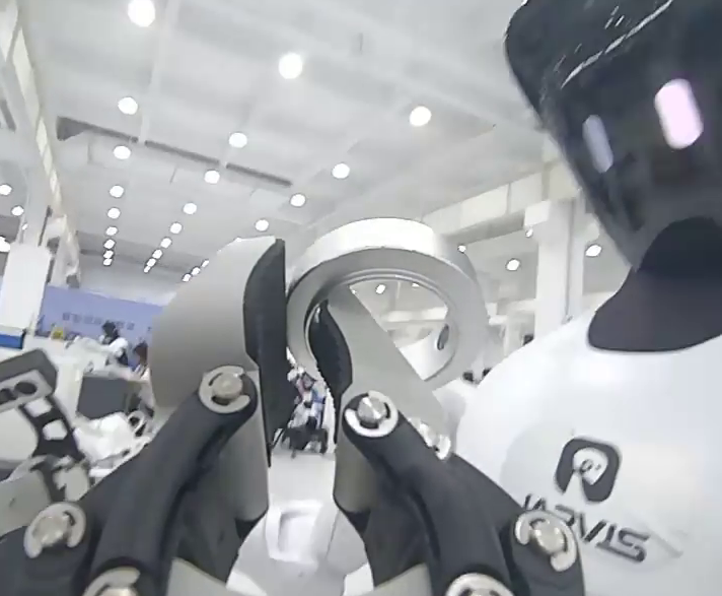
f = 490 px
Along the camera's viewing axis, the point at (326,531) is 60 cm out.
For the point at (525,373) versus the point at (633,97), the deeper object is the point at (525,373).
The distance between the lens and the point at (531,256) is 836 cm.
